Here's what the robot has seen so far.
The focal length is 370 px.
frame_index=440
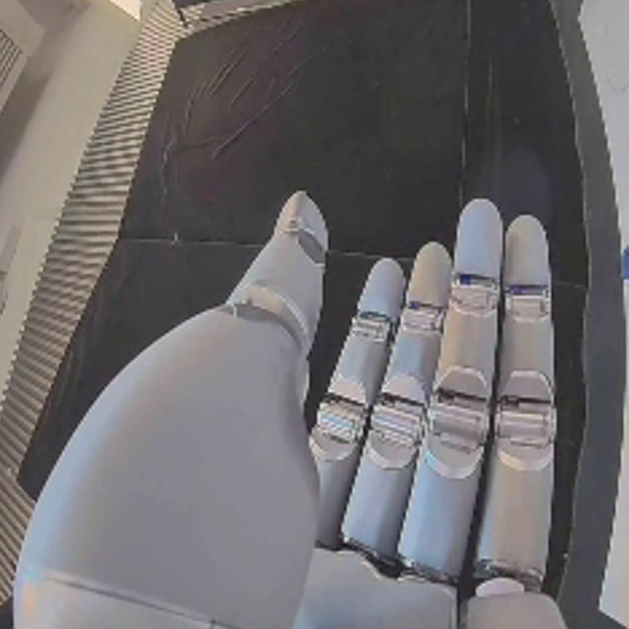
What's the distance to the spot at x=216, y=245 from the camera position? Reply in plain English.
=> That's 92.3 cm.
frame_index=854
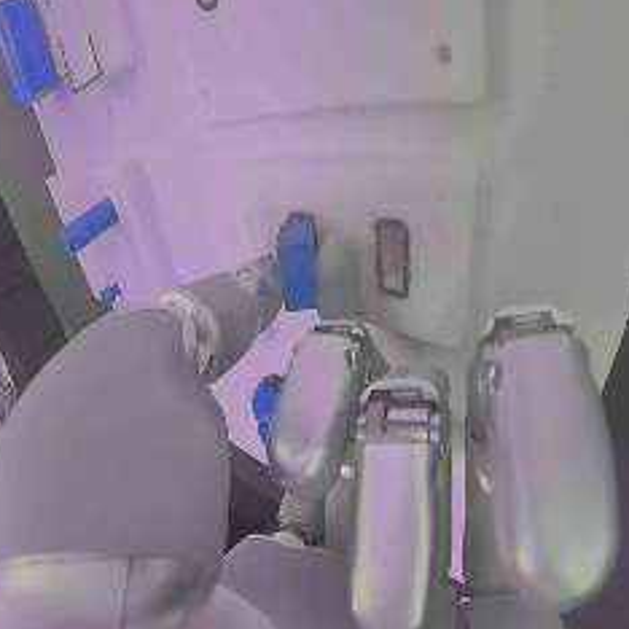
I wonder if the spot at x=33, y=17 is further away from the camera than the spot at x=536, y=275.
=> Yes
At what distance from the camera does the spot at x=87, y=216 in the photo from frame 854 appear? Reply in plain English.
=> Depth: 19.4 cm.
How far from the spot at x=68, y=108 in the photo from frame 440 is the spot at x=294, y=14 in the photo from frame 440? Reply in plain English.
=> About 123.1 cm.
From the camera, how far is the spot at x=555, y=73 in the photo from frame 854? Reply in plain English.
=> I'd say 7.5 cm.
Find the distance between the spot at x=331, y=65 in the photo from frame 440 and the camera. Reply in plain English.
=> Maybe 95.8 cm.
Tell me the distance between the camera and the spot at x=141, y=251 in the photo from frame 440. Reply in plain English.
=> 101.3 cm or so.
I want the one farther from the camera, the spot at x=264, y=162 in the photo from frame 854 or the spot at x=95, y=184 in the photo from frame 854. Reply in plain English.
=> It's the spot at x=95, y=184 in the photo from frame 854.
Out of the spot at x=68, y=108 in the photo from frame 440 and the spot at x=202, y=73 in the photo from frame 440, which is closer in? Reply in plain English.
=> the spot at x=202, y=73 in the photo from frame 440
